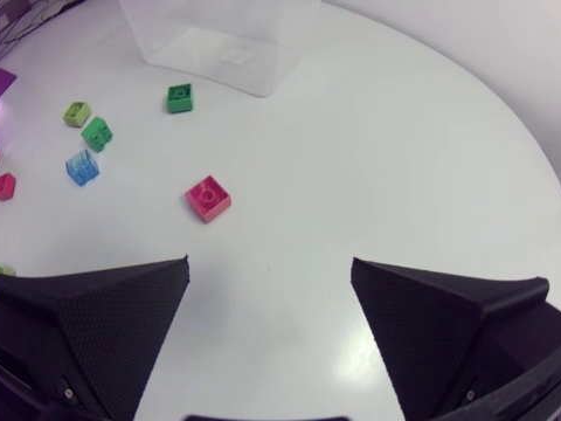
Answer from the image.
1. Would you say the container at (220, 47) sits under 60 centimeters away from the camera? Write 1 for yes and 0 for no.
1
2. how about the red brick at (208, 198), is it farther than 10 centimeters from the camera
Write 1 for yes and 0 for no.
1
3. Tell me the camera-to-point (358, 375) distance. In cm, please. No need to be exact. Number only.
21
